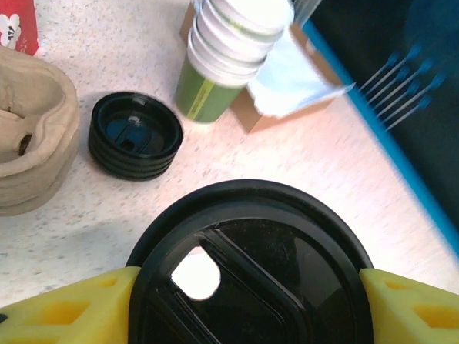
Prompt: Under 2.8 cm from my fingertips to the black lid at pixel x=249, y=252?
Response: Yes.

